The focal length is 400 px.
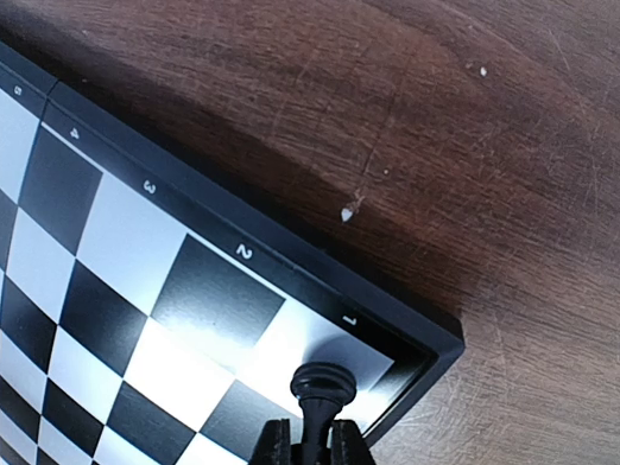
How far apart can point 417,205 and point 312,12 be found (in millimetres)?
60

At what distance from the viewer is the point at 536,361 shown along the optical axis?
109mm

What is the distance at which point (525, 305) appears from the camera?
0.347 ft

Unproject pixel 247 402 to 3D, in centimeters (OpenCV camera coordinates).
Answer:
(-1.9, 5.2, 11.4)

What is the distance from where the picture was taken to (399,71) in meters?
0.098

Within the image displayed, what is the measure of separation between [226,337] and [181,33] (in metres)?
0.090

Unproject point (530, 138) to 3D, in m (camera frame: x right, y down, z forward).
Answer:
(0.059, -0.025, 0.095)

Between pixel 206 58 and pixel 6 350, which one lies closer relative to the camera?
pixel 206 58

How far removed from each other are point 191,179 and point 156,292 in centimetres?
3.6

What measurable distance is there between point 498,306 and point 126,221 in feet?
0.360

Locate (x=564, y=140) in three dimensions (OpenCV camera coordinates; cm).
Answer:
(6.9, -2.5, 9.3)

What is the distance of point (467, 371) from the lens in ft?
0.377

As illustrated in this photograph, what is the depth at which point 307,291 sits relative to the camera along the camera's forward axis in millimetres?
101

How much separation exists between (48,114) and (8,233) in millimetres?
49

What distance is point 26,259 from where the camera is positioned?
120mm

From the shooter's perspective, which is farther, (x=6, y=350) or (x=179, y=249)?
(x=6, y=350)

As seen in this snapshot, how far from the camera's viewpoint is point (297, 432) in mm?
113

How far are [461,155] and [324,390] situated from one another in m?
0.071

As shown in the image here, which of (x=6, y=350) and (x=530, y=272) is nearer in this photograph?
(x=530, y=272)

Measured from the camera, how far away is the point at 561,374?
0.109 m

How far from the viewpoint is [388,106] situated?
0.330 feet
